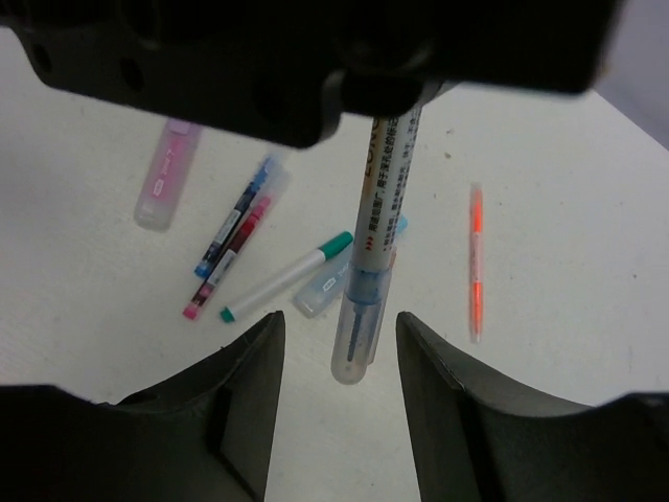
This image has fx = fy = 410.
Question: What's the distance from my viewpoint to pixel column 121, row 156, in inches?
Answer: 12.3 inches

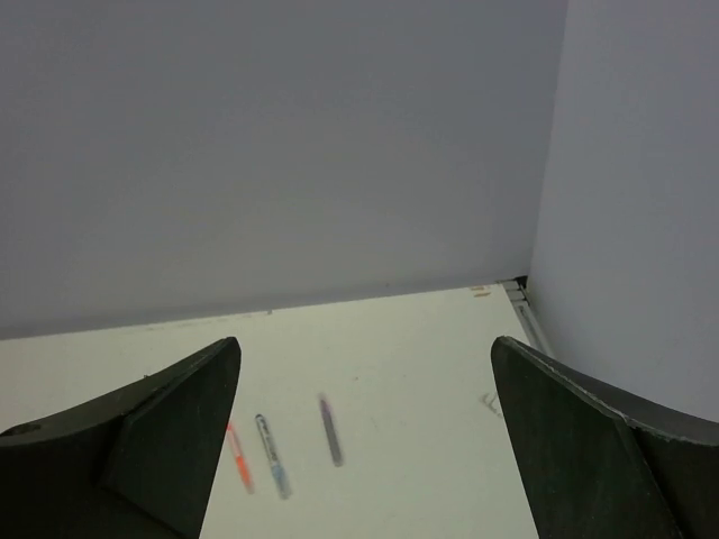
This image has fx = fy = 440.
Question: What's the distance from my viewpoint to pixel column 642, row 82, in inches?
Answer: 18.2 inches

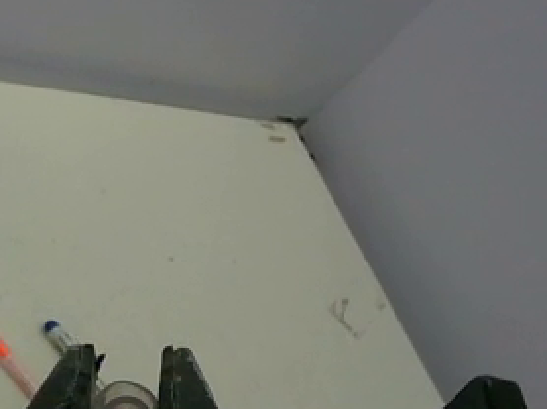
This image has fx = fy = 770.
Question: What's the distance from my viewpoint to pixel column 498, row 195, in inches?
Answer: 33.2 inches

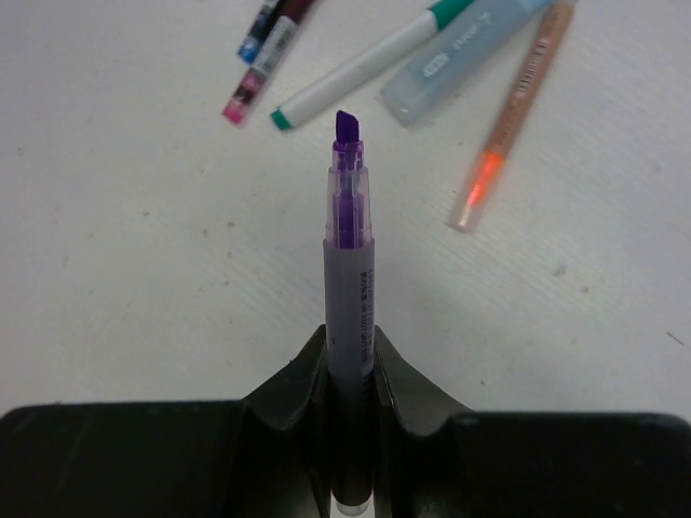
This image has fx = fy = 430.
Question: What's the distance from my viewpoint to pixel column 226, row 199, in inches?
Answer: 9.0 inches

